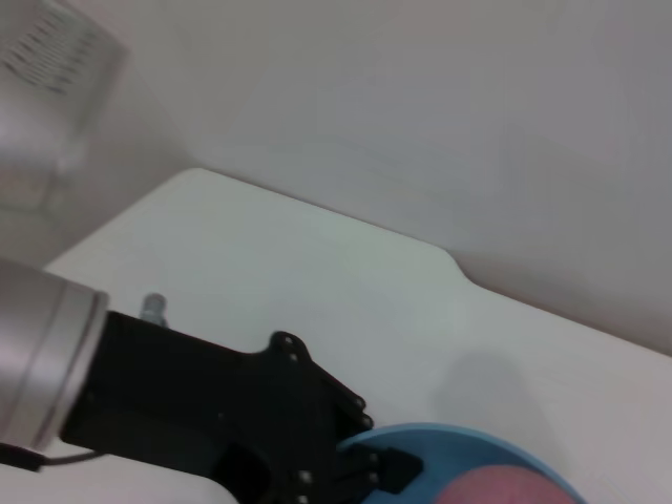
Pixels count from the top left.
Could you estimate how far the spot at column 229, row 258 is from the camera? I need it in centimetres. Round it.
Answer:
58 cm
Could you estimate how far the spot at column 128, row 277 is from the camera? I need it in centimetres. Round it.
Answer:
61 cm
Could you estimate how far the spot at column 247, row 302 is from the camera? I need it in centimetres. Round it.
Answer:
53 cm
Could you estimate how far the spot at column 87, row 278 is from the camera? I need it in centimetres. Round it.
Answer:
62 cm
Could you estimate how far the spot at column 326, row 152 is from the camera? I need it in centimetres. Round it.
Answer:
55 cm
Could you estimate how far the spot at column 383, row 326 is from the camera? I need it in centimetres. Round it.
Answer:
47 cm
